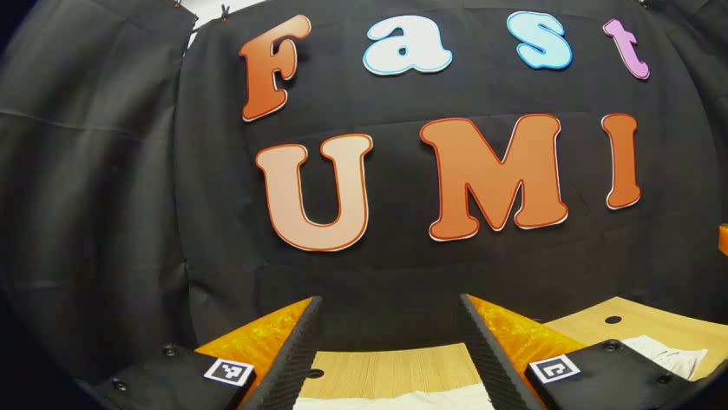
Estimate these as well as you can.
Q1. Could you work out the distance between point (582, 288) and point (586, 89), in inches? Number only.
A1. 25.4

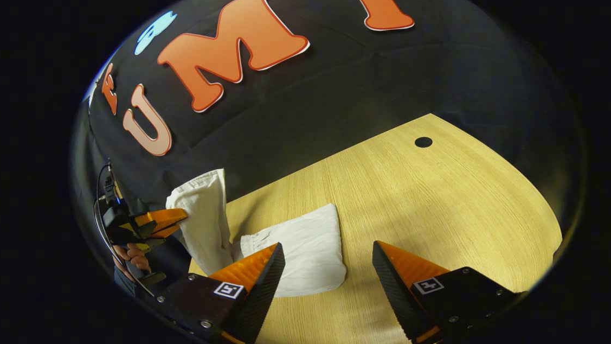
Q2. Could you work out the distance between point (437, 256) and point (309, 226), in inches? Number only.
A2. 10.6

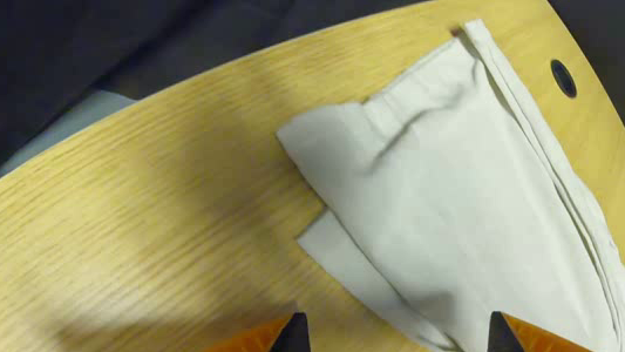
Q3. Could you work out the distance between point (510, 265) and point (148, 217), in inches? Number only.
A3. 8.3

